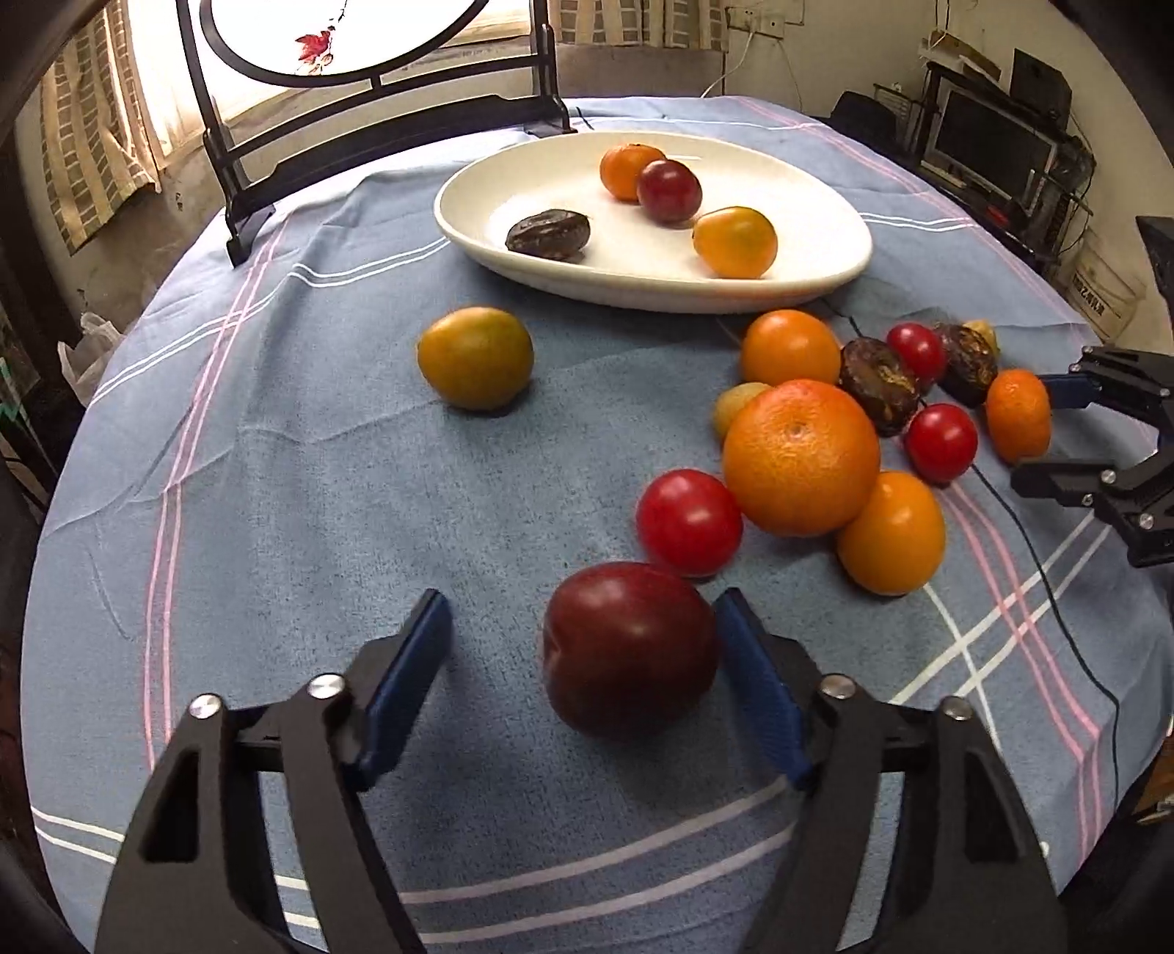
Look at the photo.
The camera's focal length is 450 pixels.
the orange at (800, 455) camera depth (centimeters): 9.7
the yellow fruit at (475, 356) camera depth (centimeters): 14.4
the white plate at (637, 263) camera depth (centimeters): 20.7
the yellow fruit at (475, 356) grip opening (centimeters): 3.8
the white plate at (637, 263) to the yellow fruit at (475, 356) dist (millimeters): 113
